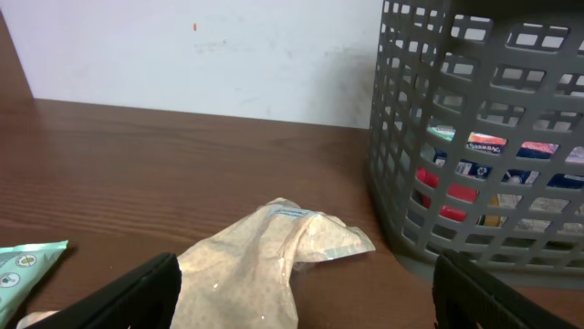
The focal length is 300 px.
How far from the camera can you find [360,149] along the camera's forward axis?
0.538 metres

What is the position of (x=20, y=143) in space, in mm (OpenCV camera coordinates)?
(-428, -33, 459)

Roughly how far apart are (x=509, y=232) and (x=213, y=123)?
494 mm

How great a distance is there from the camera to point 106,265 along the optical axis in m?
0.284

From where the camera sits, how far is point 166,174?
0.423 meters

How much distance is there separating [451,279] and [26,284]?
31.6cm

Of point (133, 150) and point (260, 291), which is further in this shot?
point (133, 150)

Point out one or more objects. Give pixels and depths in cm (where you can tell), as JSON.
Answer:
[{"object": "beige packet", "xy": [265, 256], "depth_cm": 25.8}, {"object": "teal packet", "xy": [22, 265], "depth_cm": 24.7}, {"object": "container", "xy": [483, 137]}]

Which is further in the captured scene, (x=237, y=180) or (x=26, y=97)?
(x=26, y=97)

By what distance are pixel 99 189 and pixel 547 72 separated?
458 millimetres

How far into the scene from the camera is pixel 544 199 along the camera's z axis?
22.9 cm

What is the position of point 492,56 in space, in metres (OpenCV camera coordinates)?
(0.111, -0.061, 0.164)

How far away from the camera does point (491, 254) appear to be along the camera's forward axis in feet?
0.876

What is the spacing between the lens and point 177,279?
0.319 ft

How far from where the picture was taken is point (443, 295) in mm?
87

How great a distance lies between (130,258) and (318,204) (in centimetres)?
22.2

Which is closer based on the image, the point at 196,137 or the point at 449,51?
the point at 449,51

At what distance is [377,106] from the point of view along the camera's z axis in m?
0.361
